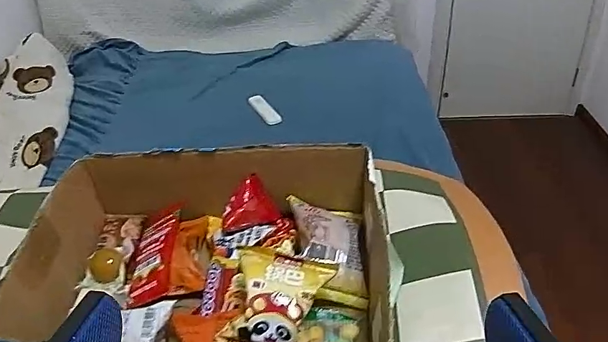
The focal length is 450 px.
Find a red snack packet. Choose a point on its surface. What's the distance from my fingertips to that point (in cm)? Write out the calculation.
Where the fingertips would meet: pixel (302, 288), depth ≈ 12.9 cm
Red snack packet: pixel (251, 207), depth ≈ 47.2 cm
Ahead = object depth - fingertip depth = 47.2 - 12.9 = 34.3 cm
Right of the fingertips ≈ -5.2 cm
Down from the fingertips ≈ 0.7 cm
Total distance = √(ahead² + right² + down²) = √(34.3² + (-5.2)² + 0.7²) = 34.7 cm
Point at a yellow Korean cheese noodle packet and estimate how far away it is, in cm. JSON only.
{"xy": [330, 236], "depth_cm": 42.5}
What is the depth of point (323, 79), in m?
1.474
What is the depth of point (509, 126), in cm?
201.9
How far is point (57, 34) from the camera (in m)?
1.625
